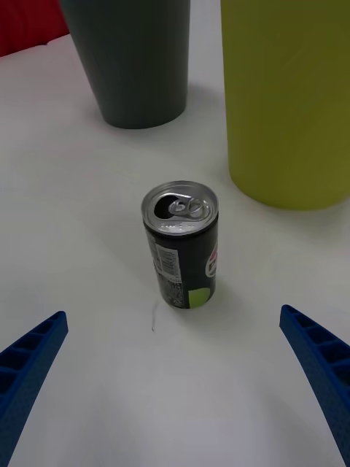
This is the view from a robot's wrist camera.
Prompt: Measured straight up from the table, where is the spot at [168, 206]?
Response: 9.4 centimetres.

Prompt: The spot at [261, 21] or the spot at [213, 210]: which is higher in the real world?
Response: The spot at [261, 21].

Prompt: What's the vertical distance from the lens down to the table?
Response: 22.4 centimetres.

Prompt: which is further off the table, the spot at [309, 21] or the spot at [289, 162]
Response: The spot at [309, 21].

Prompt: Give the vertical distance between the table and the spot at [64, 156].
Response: 0.0 centimetres.

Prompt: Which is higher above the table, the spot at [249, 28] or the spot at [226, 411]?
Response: The spot at [249, 28].

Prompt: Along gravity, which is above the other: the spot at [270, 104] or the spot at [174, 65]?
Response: The spot at [270, 104].

